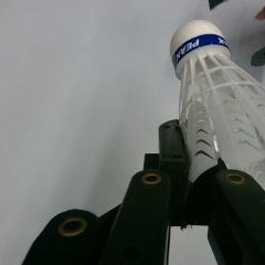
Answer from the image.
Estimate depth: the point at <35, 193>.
29.3 cm
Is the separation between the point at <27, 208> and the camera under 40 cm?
yes
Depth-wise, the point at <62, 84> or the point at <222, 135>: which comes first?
the point at <222, 135>
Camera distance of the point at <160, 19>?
36.1 cm
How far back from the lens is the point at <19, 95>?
33.8 cm
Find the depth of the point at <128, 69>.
33.7 cm
